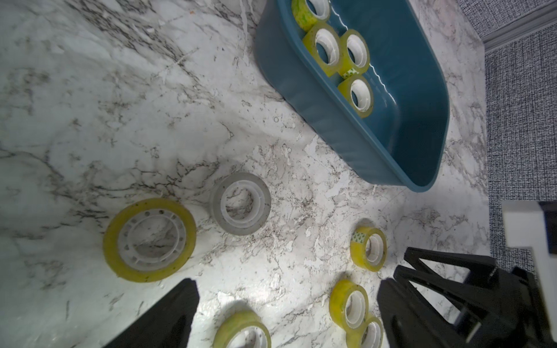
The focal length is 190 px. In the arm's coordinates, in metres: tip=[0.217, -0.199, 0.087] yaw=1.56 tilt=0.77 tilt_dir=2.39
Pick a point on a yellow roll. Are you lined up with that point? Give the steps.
Yellow roll: pixel (370, 260)
Spot straight below the gripper: (233, 248)
Error right in the picture ≈ 0.165 m
Error up in the picture ≈ -0.033 m
Picture right, in the arm's axes = (cos(yaw), sin(yaw)) = (cos(1.56), sin(1.56)) = (0.011, 1.000)
Picture up, in the arm's axes = (-sin(yaw), cos(yaw)) = (-1.000, 0.011)
Move = error right × picture right + error up × picture up = 0.165 × (0.011, 1.000) + (-0.033) × (-1.000, 0.011) = (0.035, 0.165) m
Target = tip + move = (0.217, -0.199) + (0.035, 0.165) = (0.252, -0.034) m
Length of the move = √(0.035² + 0.165²) = 0.169 m
Lined up (within 0.02 m)? 0.169 ≥ 0.02, so no
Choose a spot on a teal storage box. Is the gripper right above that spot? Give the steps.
Teal storage box: pixel (391, 144)
Spot straight below the gripper: (233, 248)
Error right in the picture ≈ 0.224 m
Error up in the picture ≈ 0.106 m
Picture right, in the arm's axes = (cos(yaw), sin(yaw)) = (cos(1.56), sin(1.56)) = (0.011, 1.000)
Picture up, in the arm's axes = (-sin(yaw), cos(yaw)) = (-1.000, 0.011)
Move = error right × picture right + error up × picture up = 0.224 × (0.011, 1.000) + 0.106 × (-1.000, 0.011) = (-0.104, 0.225) m
Target = tip + move = (0.217, -0.199) + (-0.104, 0.225) = (0.113, 0.026) m
Length of the move = √((-0.104)² + 0.225²) = 0.248 m
Lined up (within 0.02 m)? 0.248 ≥ 0.02, so no
